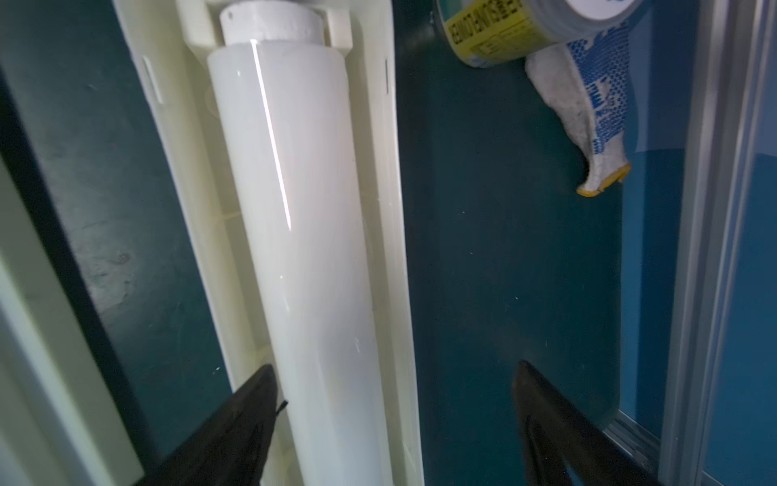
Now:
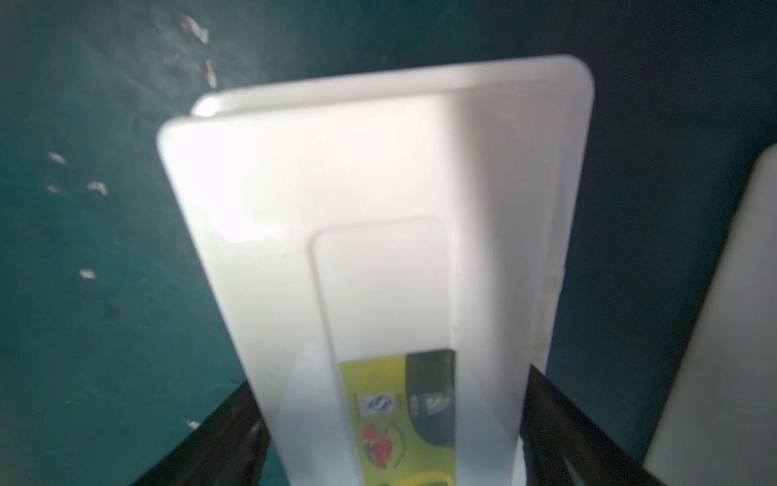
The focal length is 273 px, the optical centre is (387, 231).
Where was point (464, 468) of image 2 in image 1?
out of view
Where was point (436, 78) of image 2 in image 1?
out of view
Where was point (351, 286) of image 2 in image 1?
out of view
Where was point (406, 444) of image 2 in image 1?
out of view
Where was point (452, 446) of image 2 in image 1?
out of view
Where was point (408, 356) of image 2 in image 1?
out of view
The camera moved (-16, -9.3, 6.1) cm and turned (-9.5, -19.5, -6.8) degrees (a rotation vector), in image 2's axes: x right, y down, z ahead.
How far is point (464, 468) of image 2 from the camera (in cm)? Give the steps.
In image 1: out of view, so can't triangulate
Depth ≈ 8.5 cm
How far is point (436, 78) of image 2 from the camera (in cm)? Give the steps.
In image 1: out of view, so can't triangulate
Depth ≈ 6.7 cm
